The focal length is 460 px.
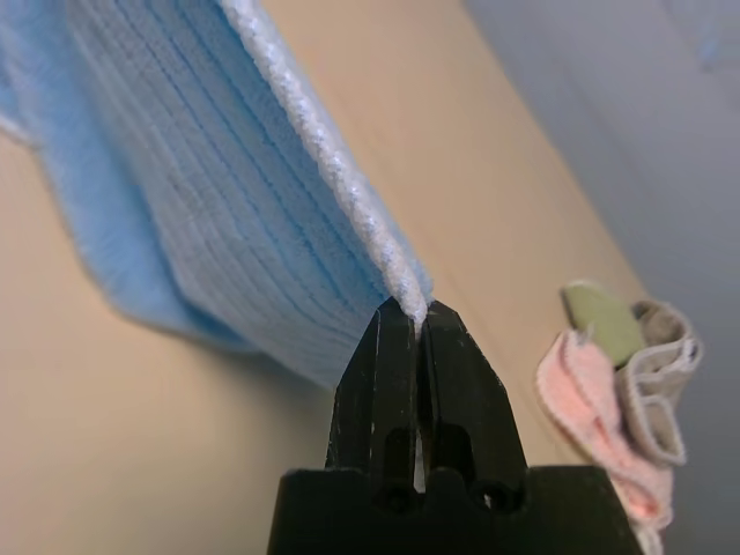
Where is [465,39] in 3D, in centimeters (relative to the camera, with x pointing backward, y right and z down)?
(-83.7, 18.6, -43.8)

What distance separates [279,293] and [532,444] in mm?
362

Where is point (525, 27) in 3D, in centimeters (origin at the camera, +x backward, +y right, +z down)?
(-108.4, 38.6, -59.9)

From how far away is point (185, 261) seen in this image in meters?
0.198

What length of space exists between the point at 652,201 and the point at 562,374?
0.740 meters

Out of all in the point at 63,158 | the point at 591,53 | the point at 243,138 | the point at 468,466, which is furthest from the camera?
the point at 591,53

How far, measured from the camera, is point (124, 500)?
20.4 cm

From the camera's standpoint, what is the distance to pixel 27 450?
7.39 inches

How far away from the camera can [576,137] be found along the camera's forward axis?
107.7 cm

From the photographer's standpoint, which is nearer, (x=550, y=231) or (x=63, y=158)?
(x=63, y=158)

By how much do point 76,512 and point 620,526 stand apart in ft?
0.708

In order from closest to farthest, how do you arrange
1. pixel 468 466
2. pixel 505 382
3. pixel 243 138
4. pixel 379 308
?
pixel 468 466 → pixel 379 308 → pixel 243 138 → pixel 505 382

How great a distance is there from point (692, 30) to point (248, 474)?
1167 mm

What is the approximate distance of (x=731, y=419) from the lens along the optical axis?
3.403ft

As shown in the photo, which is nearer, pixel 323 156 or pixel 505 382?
pixel 323 156

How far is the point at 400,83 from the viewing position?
576 mm

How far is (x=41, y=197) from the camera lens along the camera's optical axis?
22.8 centimetres

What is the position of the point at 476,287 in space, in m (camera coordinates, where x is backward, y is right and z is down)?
(-0.489, 0.120, 0.013)

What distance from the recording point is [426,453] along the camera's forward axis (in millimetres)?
85

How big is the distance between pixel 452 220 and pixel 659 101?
0.776 meters

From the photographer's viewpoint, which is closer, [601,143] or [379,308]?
[379,308]

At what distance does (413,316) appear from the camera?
0.361 ft

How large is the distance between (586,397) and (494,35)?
3.221 feet
